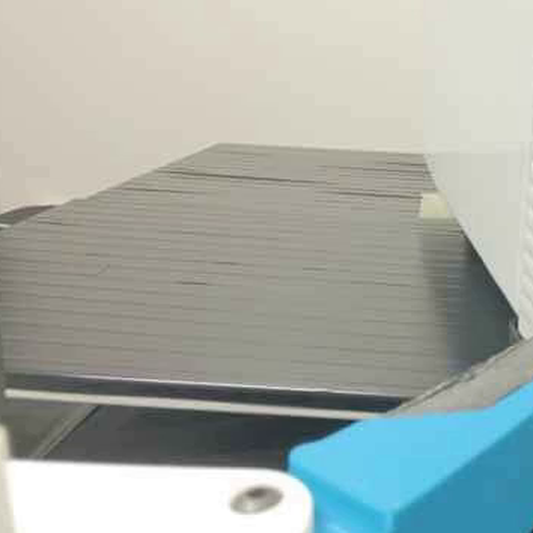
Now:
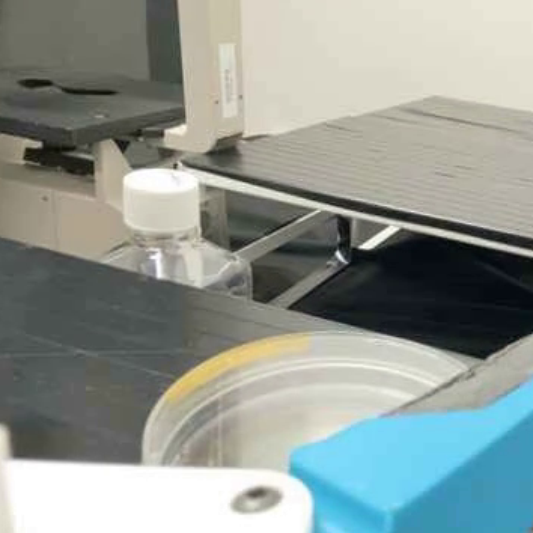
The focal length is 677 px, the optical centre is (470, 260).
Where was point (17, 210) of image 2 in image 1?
out of view
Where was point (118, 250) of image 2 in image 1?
out of view
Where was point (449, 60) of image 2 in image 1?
[239, 98]
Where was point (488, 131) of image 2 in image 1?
[283, 189]
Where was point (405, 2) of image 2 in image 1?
[173, 36]
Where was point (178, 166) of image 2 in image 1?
out of view
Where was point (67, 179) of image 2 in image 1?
out of view
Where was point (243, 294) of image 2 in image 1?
out of view
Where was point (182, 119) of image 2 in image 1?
out of view
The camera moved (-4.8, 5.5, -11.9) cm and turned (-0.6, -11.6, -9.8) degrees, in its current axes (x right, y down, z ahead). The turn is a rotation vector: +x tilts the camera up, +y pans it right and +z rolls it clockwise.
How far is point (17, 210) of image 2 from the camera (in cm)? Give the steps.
Match in image 1: out of view, so can't triangulate
Estimated depth ~ 49.1 cm
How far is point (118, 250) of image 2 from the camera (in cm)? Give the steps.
Match in image 1: out of view, so can't triangulate
Estimated depth ~ 39.3 cm
